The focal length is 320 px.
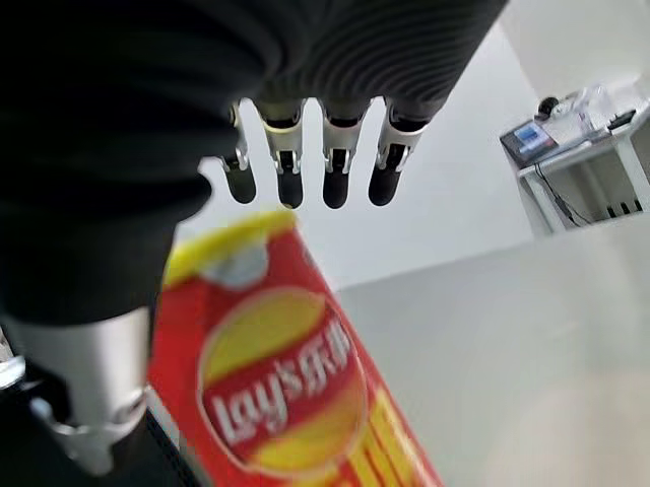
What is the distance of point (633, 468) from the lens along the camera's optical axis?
5.80 inches

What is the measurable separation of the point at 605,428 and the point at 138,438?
228mm

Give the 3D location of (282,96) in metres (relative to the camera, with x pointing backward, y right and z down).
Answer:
(-0.081, -0.007, -0.041)

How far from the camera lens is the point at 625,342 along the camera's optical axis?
0.700 feet

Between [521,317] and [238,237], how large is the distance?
0.300 m

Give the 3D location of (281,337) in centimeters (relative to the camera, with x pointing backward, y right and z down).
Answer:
(-9.1, -0.8, 2.2)

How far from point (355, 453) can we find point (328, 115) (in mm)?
119

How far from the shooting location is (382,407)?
0.098m

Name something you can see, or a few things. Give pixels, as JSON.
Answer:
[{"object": "red can", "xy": [273, 386]}]

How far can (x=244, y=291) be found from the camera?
0.296 ft

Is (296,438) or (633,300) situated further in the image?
(633,300)

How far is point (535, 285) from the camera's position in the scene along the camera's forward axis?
32.7cm

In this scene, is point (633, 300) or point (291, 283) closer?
point (291, 283)

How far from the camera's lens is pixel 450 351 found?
0.995 feet

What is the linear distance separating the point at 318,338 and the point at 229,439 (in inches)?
1.44

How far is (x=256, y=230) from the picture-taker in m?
0.093

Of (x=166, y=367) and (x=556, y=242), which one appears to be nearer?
(x=166, y=367)

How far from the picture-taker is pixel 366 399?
0.096 metres
